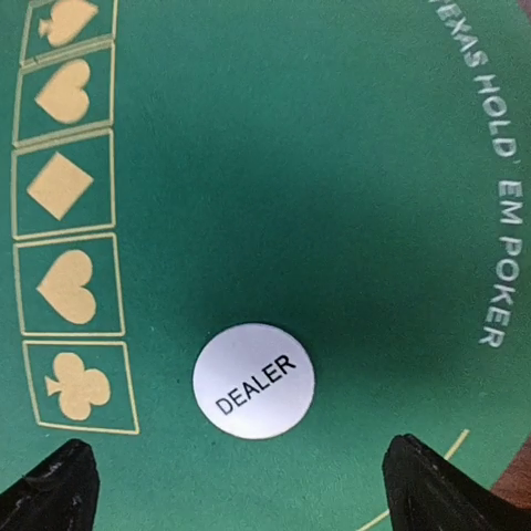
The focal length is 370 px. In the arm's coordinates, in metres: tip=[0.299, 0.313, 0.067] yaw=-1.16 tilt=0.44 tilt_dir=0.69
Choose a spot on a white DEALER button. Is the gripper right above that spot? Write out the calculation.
White DEALER button: pixel (253, 382)
Where the gripper would land: (257, 401)
Gap right in the image ≈ -0.002 m
Gap up in the image ≈ 0.008 m
Image right, in the arm's axes = (cos(yaw), sin(yaw)) = (cos(-1.16), sin(-1.16)) = (0.399, -0.917)
Image up, in the arm's axes = (-sin(yaw), cos(yaw)) = (0.917, 0.399)
Move = gap right * image right + gap up * image up = -0.002 * (0.399, -0.917) + 0.008 * (0.917, 0.399) = (0.007, 0.005) m
New position = tip + move = (0.299, 0.313) + (0.007, 0.005) = (0.306, 0.318) m
Distance to move = sqrt(0.007^2 + 0.005^2) = 0.009 m
Lined up (within 0.02 m)? 0.009 < 0.02, so yes
